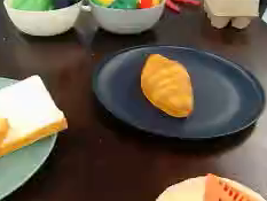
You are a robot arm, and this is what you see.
[request] Edge to edge, how wide is the golden croissant seen at [165, 86]?
[reply] Edge to edge, the golden croissant seen at [165, 86] spans 7 centimeters.
[request] Distance of the dark blue plate seen at [245, 108] from the lens?
[reply] The distance from the camera to the dark blue plate seen at [245, 108] is 39 centimeters.
[request] Find the real distance, not the image one, between the egg carton seen at [230, 3] and the dark blue plate seen at [245, 108].
[reply] The estimated distance from the dark blue plate seen at [245, 108] to the egg carton seen at [230, 3] is 32 centimeters.
[request] Which lies at a shorter distance from the camera: the golden croissant seen at [165, 86] or the egg carton seen at [230, 3]?
[reply] In the depth comparison of the golden croissant seen at [165, 86] and the egg carton seen at [230, 3], the closer one is the golden croissant.
